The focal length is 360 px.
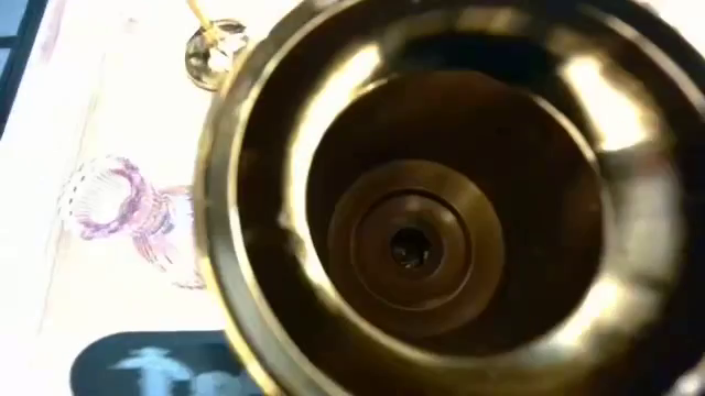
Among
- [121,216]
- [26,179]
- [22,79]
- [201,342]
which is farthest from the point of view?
[22,79]

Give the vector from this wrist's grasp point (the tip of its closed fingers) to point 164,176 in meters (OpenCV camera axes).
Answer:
(-0.143, -0.032, 0.146)

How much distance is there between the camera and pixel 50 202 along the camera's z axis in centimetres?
25.9

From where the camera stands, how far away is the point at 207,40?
0.273 metres

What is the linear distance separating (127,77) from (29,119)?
0.085 metres

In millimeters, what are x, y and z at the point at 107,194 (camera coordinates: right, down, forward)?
(-105, -1, 154)

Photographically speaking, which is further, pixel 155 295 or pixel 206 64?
pixel 206 64

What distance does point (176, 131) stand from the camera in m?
0.266

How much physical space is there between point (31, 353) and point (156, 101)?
188mm

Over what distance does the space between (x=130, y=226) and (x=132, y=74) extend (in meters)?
0.193

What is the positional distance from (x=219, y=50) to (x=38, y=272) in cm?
20.2

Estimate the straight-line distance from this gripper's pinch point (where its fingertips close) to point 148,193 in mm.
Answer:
114

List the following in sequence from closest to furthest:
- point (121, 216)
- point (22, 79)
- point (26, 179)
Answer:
point (121, 216) < point (26, 179) < point (22, 79)

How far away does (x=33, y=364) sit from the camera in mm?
223

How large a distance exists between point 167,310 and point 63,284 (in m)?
0.080

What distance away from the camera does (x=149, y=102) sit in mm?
278

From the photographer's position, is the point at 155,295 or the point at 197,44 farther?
the point at 197,44

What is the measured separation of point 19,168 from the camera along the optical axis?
272mm

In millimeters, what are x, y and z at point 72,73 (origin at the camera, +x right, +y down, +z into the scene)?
(-234, -103, 298)

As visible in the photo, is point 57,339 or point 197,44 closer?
point 57,339

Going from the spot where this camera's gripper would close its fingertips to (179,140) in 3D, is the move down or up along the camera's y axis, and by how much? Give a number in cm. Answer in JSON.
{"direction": "up", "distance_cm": 6.0}

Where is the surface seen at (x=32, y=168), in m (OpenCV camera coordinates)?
(-0.243, -0.021, 0.271)

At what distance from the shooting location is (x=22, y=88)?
0.980 ft

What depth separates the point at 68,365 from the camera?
22.0 centimetres

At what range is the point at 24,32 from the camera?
0.320m

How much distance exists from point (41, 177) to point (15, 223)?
3.7 cm
